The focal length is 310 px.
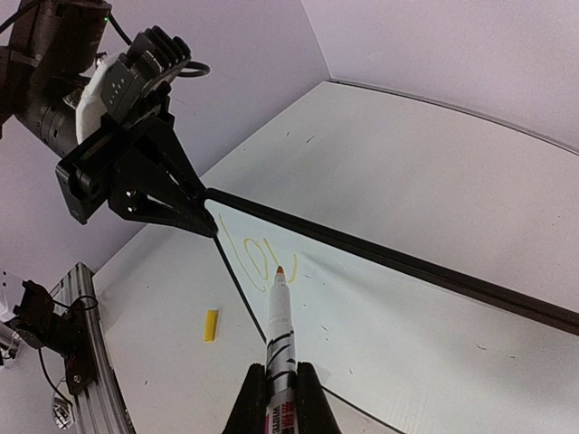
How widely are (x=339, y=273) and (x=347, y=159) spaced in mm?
382

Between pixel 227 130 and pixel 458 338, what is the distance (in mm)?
625

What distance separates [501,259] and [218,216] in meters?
0.305

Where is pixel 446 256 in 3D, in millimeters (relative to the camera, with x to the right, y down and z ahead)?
(188, 44, 323)

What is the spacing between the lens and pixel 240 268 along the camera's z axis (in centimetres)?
22.2

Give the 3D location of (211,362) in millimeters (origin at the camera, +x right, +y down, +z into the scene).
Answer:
(-89, 180, 353)

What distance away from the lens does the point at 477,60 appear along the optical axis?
396mm

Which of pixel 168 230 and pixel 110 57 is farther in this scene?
pixel 168 230

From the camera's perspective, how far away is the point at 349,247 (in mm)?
124

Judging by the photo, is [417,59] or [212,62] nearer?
[417,59]

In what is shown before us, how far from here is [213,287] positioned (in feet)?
1.413

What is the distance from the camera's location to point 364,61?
61.5cm

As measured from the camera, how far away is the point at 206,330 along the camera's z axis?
0.382m

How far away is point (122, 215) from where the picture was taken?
0.697 feet

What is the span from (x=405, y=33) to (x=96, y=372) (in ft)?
2.582

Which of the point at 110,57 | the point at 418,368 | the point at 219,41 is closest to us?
the point at 110,57

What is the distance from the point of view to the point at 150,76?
12.2 cm
